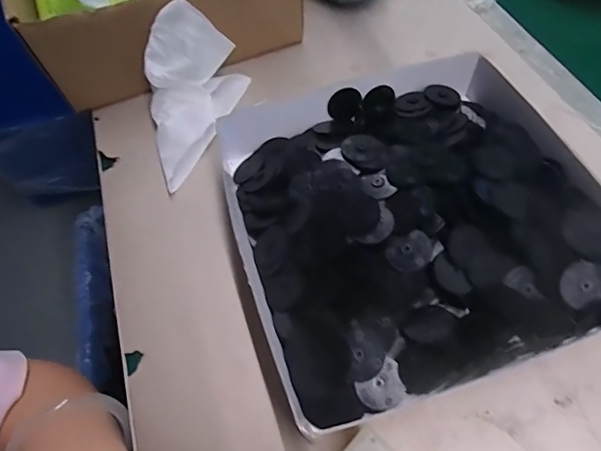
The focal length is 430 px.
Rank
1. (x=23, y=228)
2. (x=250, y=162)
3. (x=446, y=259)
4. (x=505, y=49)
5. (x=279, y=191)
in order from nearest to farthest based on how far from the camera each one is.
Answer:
(x=446, y=259) < (x=279, y=191) < (x=250, y=162) < (x=505, y=49) < (x=23, y=228)

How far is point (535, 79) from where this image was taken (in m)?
0.34

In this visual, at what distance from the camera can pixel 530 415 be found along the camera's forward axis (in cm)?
21.9

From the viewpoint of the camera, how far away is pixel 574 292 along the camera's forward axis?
22.5 cm

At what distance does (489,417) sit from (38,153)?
1.30 metres

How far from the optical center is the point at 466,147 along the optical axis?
272 millimetres

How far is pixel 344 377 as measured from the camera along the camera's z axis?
0.726ft

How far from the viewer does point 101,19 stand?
0.30 metres

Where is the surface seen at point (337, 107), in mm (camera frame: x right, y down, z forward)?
(28, -87, 316)

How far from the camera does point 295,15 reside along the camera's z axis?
0.37 metres

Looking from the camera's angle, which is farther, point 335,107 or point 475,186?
point 335,107

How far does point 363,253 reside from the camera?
24.5 centimetres

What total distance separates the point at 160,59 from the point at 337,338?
230mm

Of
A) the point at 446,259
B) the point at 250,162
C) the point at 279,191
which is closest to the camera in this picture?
the point at 446,259

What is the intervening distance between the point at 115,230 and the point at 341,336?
0.18 m

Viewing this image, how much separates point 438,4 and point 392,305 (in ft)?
1.08

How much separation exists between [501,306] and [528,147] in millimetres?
115

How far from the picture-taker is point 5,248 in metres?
1.51

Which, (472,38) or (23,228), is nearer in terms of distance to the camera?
(472,38)

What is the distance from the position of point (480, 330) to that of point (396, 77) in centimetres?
19.4

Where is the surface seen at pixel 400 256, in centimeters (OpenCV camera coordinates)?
(5.8, 1.8, 24.3)

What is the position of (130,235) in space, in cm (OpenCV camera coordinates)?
(-11.7, 0.7, 30.3)
